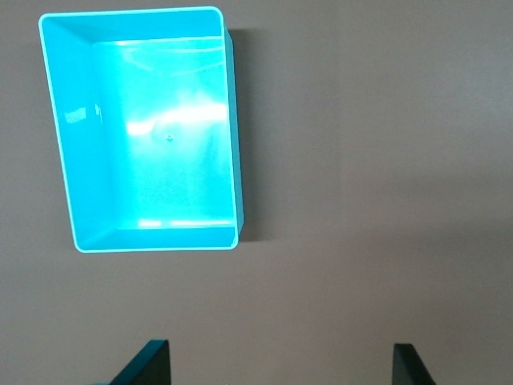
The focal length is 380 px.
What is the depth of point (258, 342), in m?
0.686
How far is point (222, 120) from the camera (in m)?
0.608
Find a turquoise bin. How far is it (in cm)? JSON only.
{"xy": [142, 79], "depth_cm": 59.7}
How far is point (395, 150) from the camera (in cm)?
61.2
